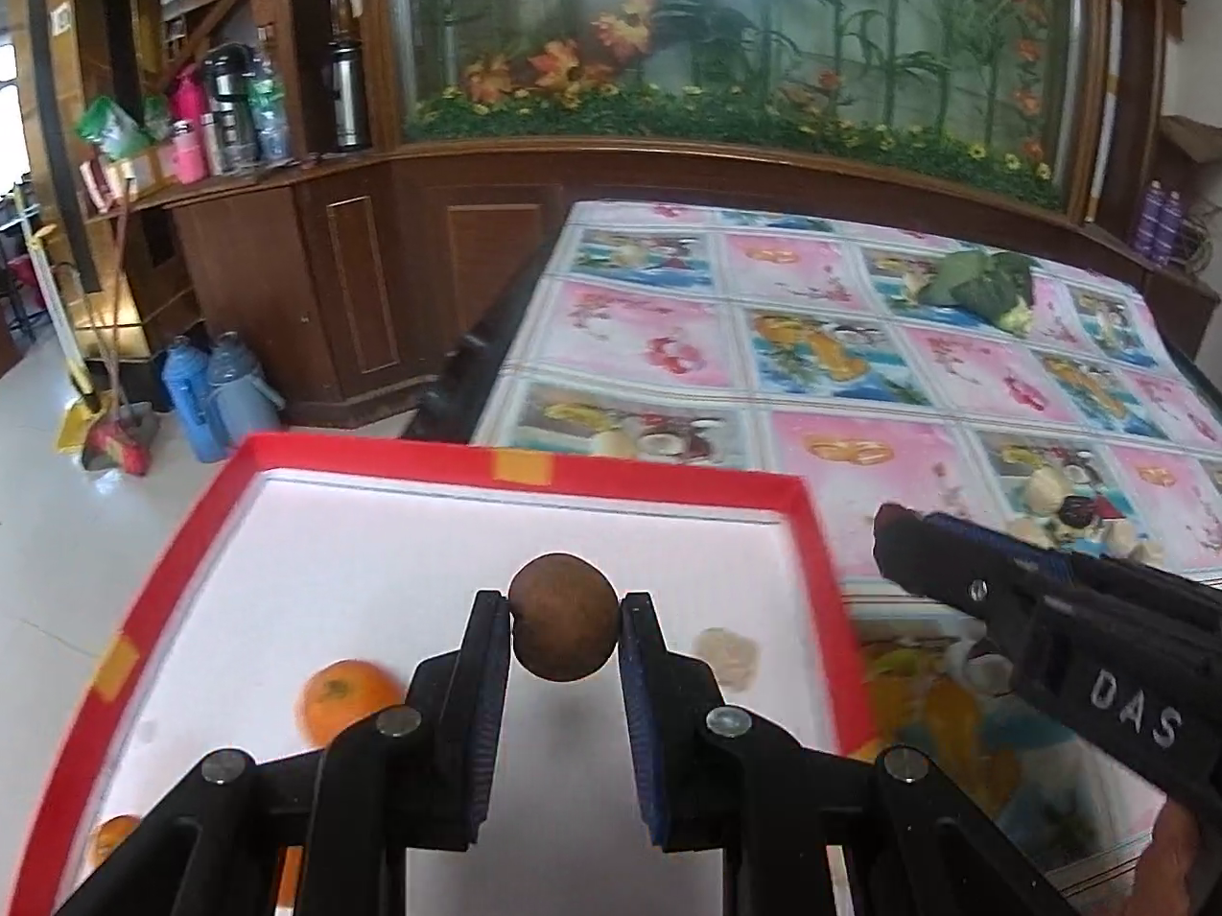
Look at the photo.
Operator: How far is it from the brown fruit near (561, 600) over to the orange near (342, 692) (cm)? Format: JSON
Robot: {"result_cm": 8.8}
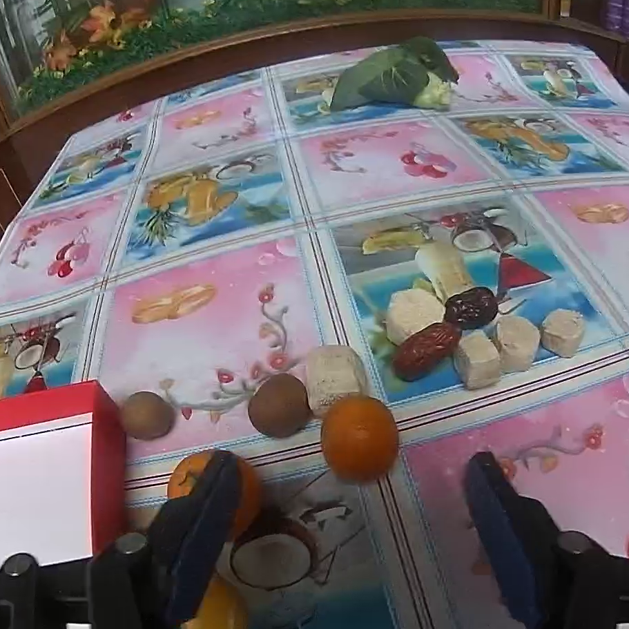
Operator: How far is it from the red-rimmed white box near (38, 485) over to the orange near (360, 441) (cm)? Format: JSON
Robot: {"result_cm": 15.8}
